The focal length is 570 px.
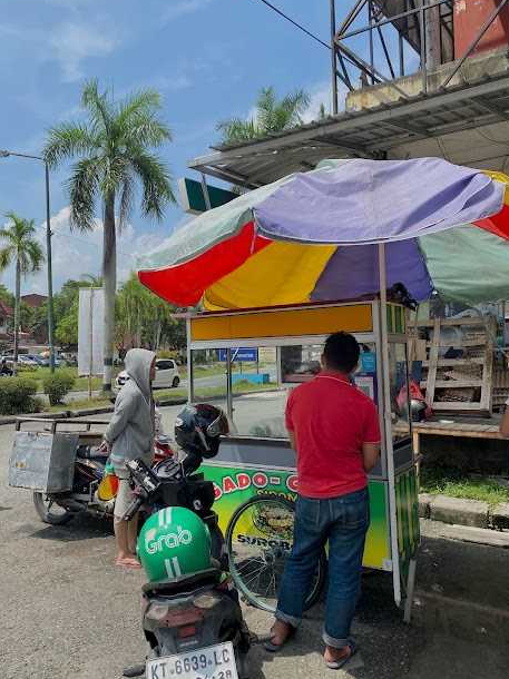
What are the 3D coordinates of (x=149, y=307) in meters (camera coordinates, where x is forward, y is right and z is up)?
(47.59, -8.74, 2.66)

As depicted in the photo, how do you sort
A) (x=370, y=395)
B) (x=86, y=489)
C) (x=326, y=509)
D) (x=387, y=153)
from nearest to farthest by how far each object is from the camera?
1. (x=326, y=509)
2. (x=370, y=395)
3. (x=86, y=489)
4. (x=387, y=153)

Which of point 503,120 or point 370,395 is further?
point 503,120

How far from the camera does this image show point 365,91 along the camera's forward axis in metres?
8.53

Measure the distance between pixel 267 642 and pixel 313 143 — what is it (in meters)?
4.98

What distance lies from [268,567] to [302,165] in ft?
15.6

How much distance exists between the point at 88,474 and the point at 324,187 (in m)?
3.88

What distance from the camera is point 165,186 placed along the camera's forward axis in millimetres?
19409

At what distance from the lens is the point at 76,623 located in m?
3.67

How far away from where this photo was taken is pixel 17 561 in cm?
480

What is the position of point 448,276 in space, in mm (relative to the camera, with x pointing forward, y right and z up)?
(5371, 1816, 591)

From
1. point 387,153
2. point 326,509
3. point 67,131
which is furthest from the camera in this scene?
point 67,131

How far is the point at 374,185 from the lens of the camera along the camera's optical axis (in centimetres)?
283

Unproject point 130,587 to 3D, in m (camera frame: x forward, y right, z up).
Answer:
(4.22, -0.91, -1.82)

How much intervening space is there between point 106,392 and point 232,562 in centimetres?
1662

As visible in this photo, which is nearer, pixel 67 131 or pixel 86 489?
pixel 86 489

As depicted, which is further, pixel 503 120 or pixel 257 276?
pixel 503 120

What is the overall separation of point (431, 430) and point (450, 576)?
2049 millimetres

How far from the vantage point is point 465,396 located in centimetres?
679

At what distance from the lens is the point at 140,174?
1914 centimetres

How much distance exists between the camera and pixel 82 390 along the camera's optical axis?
29027 millimetres

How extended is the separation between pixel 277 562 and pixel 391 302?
6.44 feet

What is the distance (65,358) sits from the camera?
6394 centimetres
